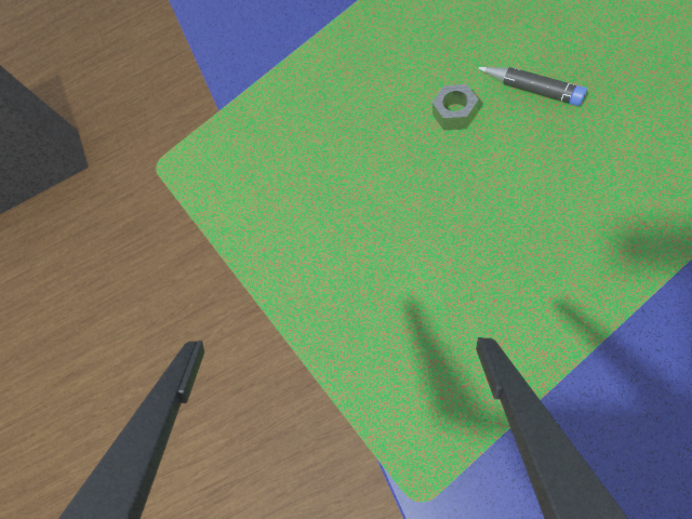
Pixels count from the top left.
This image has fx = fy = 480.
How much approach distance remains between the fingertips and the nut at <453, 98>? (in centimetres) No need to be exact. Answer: 29 cm
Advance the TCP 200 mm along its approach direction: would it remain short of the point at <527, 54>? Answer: Yes
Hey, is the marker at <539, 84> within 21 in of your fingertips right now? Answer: Yes
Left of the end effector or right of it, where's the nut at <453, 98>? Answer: Right
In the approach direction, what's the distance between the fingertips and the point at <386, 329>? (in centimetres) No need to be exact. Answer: 15 cm
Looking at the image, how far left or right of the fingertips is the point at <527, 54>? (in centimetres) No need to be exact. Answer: 16 cm to the right
